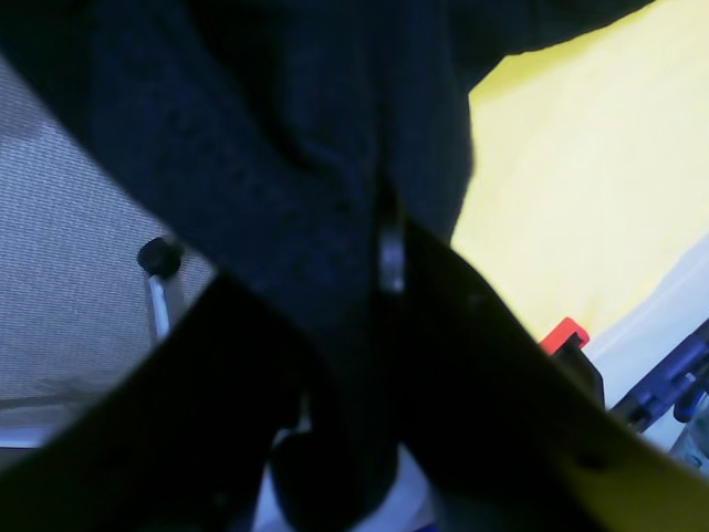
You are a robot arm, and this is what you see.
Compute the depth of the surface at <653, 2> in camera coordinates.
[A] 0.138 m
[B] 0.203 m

B

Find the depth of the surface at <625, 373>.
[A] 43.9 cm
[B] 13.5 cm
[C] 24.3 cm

A

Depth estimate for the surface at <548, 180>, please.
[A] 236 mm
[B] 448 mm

A

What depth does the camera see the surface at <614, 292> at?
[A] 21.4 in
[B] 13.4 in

B

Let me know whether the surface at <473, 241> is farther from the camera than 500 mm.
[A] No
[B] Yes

A

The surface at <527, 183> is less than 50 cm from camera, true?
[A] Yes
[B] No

A

